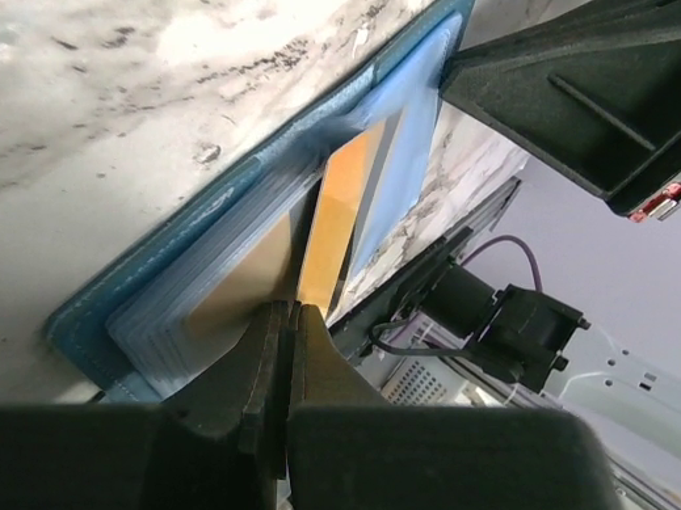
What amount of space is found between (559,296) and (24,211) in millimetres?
810

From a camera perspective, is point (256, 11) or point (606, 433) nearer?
point (256, 11)

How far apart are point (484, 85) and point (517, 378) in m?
0.36

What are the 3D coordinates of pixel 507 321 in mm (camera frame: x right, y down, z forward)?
(153, 62, 483)

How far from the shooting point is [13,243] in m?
0.08

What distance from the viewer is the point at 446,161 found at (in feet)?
0.98

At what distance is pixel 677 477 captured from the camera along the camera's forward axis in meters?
0.78

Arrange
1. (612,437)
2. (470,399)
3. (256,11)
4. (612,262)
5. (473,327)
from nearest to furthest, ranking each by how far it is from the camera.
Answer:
(256,11)
(473,327)
(612,262)
(612,437)
(470,399)

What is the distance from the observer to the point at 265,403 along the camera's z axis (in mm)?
77

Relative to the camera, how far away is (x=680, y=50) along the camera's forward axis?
17.1cm

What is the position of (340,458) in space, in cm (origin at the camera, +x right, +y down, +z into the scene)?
(0.0, 1.2, 3.1)

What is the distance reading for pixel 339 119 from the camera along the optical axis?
13.5 cm

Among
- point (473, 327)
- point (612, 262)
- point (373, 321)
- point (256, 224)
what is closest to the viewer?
point (256, 224)

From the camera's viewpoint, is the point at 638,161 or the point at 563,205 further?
the point at 563,205

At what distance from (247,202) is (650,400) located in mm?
436

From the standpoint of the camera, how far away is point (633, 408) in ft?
1.42

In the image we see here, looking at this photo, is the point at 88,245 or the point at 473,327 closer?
the point at 88,245

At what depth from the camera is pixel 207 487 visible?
4.8cm

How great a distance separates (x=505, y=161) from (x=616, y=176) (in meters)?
0.35

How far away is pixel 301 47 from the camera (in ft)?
0.36

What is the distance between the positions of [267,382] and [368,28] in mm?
91

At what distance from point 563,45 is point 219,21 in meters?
0.12

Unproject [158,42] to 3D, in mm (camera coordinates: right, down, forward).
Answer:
(-28, -33, 77)
